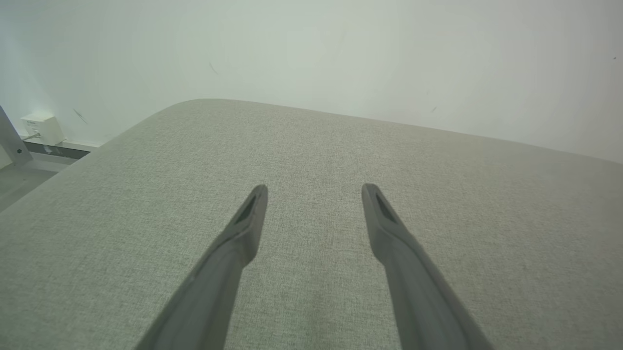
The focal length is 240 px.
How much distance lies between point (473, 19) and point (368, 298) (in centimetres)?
61.9

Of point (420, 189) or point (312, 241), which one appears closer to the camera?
point (312, 241)

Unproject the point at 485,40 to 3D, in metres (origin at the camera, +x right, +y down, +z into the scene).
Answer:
(0.387, -0.322, 0.504)

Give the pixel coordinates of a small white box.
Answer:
(43, 127)

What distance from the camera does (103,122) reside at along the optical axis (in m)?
0.694

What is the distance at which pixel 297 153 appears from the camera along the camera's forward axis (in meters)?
0.298

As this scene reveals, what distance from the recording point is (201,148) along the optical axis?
0.296 metres

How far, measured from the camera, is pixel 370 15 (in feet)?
1.637

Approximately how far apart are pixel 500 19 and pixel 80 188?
0.778 metres

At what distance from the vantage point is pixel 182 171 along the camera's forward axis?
25.9cm

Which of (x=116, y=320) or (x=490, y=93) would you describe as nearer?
(x=116, y=320)

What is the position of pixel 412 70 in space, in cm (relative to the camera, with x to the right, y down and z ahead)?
(24.0, -27.4, 55.3)

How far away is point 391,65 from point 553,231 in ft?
1.518

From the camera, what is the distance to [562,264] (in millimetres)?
207

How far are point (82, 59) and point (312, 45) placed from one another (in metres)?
0.612

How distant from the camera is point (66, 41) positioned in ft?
1.862

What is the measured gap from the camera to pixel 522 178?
0.314 metres

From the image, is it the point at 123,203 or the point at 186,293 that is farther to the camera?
the point at 123,203
